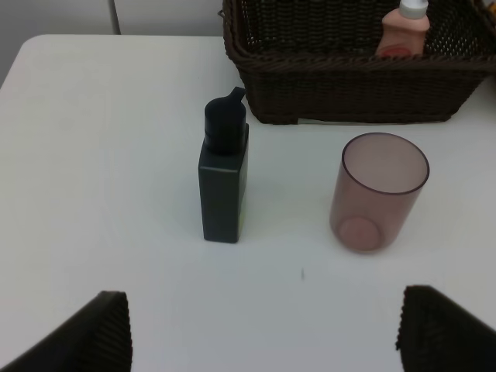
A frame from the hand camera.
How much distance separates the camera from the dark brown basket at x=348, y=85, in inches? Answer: 19.4
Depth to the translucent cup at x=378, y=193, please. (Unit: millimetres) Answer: 359
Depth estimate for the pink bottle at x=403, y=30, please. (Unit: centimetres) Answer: 50.5
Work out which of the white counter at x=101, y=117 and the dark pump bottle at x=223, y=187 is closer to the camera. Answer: dark pump bottle
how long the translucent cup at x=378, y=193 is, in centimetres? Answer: 11.0
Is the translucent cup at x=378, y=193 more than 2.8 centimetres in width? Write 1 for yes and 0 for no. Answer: 1
